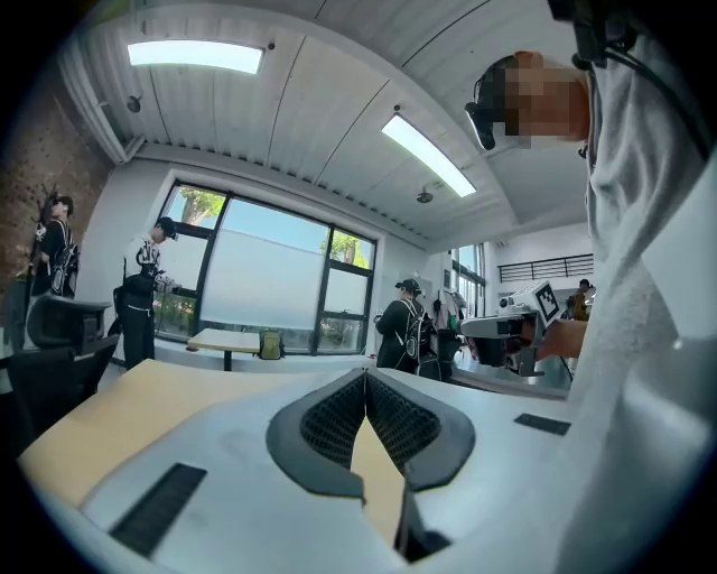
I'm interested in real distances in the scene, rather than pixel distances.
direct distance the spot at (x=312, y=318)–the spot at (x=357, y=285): 1.00 m
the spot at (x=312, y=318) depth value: 2.60 m
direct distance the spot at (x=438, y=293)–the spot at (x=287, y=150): 3.74 m
